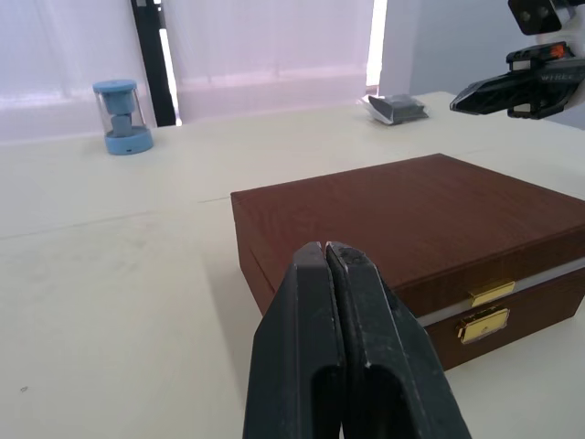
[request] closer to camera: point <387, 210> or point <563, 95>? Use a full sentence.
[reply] Of point <387, 210> and point <563, 95>, the one in front from the camera's view is point <387, 210>.
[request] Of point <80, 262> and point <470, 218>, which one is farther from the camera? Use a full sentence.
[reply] Between point <470, 218> and point <80, 262>, the one lying at greater depth is point <80, 262>.
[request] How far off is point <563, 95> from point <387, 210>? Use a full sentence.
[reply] A straight line from point <387, 210> to point <563, 95> would be 20.5 cm long.
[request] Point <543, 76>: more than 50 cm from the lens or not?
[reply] No.
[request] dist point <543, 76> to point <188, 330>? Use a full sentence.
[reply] From point <543, 76> to point <188, 330> it is 36.4 cm.
